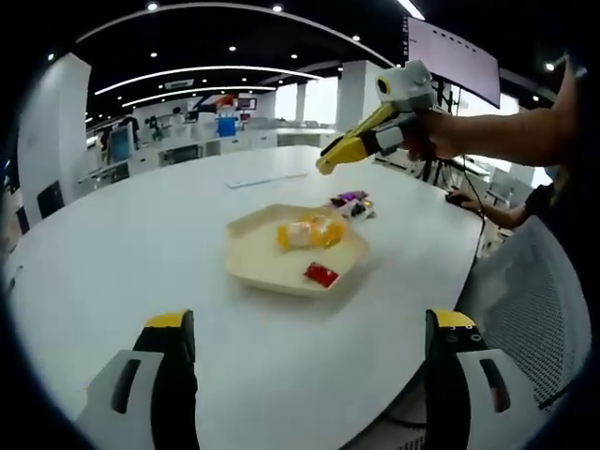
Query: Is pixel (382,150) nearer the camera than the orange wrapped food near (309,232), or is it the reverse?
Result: pixel (382,150)
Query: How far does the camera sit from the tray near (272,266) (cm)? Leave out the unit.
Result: 26.8
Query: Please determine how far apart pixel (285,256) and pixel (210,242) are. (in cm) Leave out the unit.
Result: 13.7
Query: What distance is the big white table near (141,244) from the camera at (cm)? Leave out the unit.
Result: 28.3
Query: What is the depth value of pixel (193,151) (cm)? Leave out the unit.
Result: 270.6
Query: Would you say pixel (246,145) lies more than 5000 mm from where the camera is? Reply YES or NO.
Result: NO
